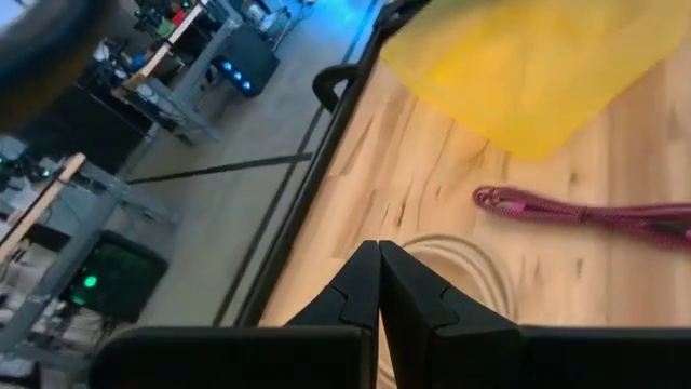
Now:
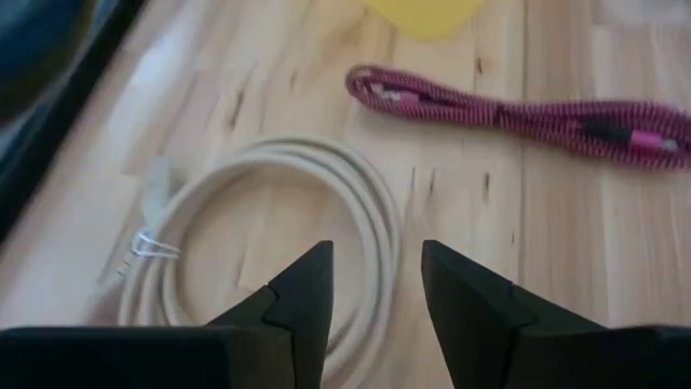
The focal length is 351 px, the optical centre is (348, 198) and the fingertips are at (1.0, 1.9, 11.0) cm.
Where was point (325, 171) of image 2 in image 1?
[461, 258]
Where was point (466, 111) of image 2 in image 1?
[559, 215]
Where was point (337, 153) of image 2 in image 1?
[469, 245]
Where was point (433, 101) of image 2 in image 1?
[534, 208]
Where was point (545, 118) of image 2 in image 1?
[622, 218]
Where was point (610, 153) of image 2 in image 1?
[676, 244]
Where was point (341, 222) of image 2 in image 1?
[472, 292]
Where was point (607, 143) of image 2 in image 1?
[671, 236]
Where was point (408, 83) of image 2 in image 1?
[516, 196]
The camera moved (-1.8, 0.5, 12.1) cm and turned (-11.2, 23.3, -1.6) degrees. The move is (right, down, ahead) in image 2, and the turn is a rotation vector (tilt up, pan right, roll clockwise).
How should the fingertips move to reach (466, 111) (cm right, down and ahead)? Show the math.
Same point in image 1: (559, 215)
Lens distortion: small
Without the rotation = (559, 215) rotated by (11.2, -23.3, 1.6) degrees = (397, 151)
Parallax in x = 397 - 466 = -69 px
Pixels from centre = 397 - 348 = 49 px
Depth = (focal length * move right - pixels from centre * move ahead) / parallax = (351 * (-1.8) - 49 * 12.1) / (-69) = (-631.8 - 592.9) / (-69) = -1224.7 / (-69) = 17.7 cm
Right of the camera = (x - centre x) * depth / focal length = (466 - 348) * 17.7 / 351 = 6.0 cm
Down from the camera = (y - centre y) * depth / focal length = (111 - 198) * 17.7 / 351 = -4.4 cm
Offset = (right, down, depth) - fingertips = (6.0, -4.4, 17.7) - (1.0, 1.9, 11.0) = (5.0, -6.3, 6.7) cm
Between the fingers? no
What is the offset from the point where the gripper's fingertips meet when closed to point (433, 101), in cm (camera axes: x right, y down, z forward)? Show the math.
Same point in image 1: (534, 208)
Lens distortion: small
Without the rotation = (534, 208) rotated by (11.2, -23.3, 1.6) degrees = (378, 144)
Parallax in x = 378 - 433 = -55 px
Pixels from centre = 378 - 348 = 30 px
Depth = (focal length * move right - pixels from centre * move ahead) / parallax = (351 * (-1.8) - 30 * 12.1) / (-55) = (-631.8 - 363) / (-55) = -994.8 / (-55) = 18.1 cm
Right of the camera = (x - centre x) * depth / focal length = (433 - 348) * 18.1 / 351 = 4.4 cm
Down from the camera = (y - centre y) * depth / focal length = (101 - 198) * 18.1 / 351 = -5.0 cm
Offset = (right, down, depth) - fingertips = (4.4, -5.0, 18.1) - (1.0, 1.9, 11.0) = (3.4, -6.9, 7.1) cm
Between the fingers? no
